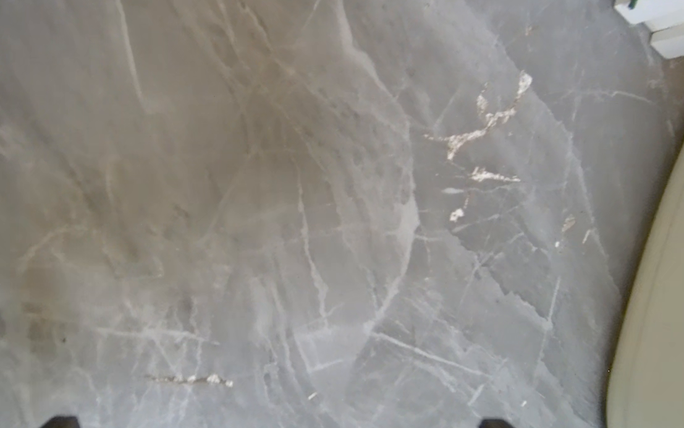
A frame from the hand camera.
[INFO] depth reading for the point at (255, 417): 14.0 centimetres.
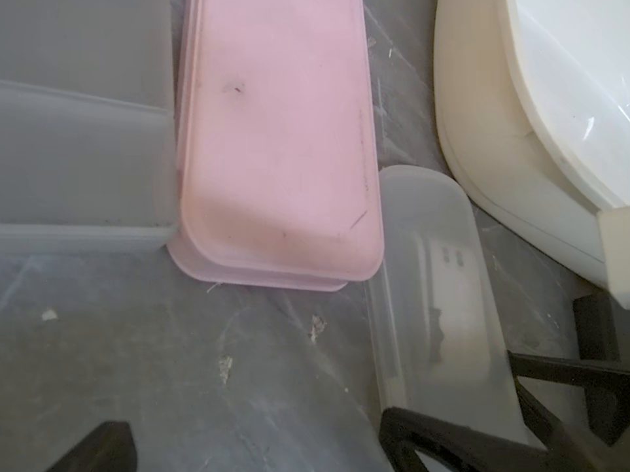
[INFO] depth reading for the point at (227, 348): 17.3 centimetres.
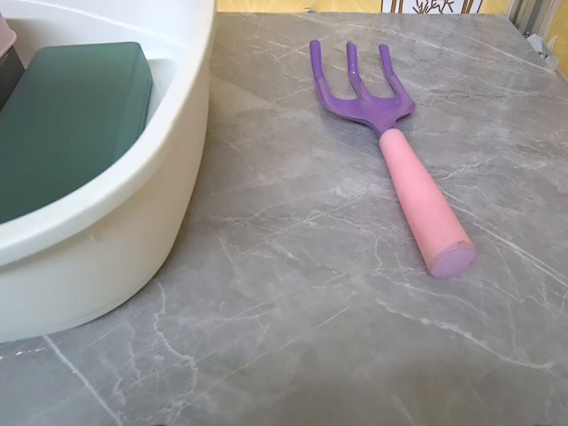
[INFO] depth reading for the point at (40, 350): 18.4 centimetres.
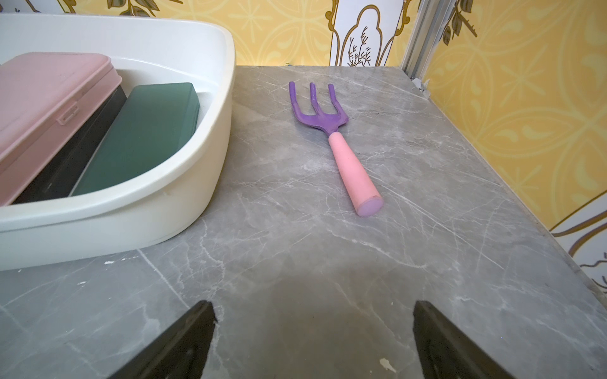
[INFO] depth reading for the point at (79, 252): 14.5 centimetres.
